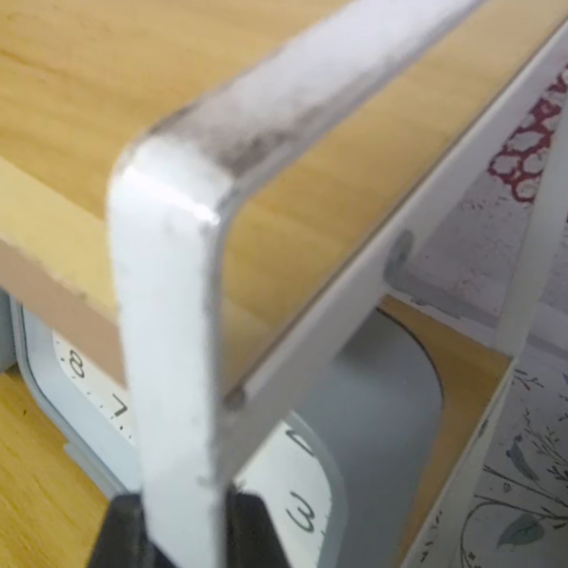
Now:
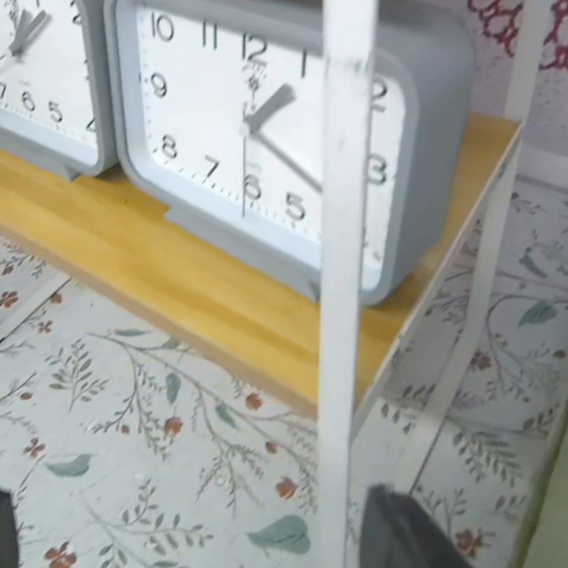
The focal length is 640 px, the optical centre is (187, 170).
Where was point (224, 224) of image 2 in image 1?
[122, 487]
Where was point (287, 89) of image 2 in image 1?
hidden
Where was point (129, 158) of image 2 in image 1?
[28, 364]
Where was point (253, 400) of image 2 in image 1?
out of view
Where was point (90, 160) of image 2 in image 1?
out of view
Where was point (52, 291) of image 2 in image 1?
out of view
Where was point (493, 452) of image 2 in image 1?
out of view
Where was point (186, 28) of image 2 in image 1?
hidden
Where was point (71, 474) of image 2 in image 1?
out of view
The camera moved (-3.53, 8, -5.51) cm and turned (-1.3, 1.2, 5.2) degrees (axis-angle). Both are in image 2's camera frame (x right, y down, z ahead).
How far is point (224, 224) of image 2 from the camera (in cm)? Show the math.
In image 1: (122, 487)
Lens distortion: small, but non-square pixels can throw off triangulation
Depth ~ 28.4 cm
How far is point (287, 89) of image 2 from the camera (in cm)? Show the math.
In image 1: hidden, so can't triangulate
Depth ~ 23.8 cm
